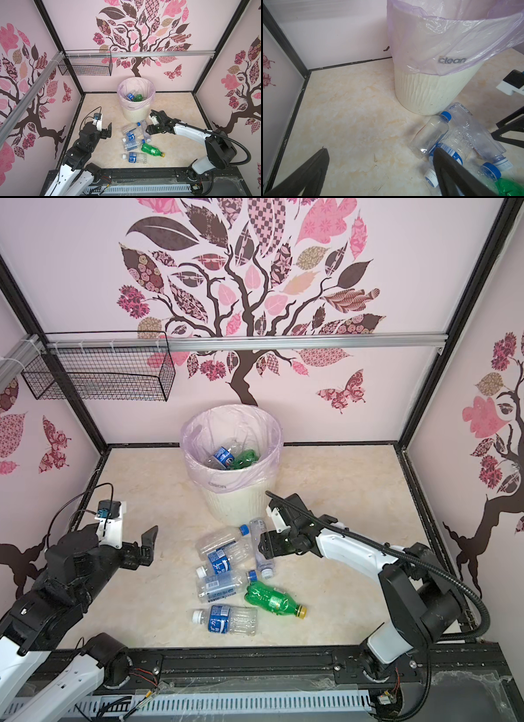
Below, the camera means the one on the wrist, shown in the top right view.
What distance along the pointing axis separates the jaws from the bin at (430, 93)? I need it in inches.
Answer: 8.0 inches
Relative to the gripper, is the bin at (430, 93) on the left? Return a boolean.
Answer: false
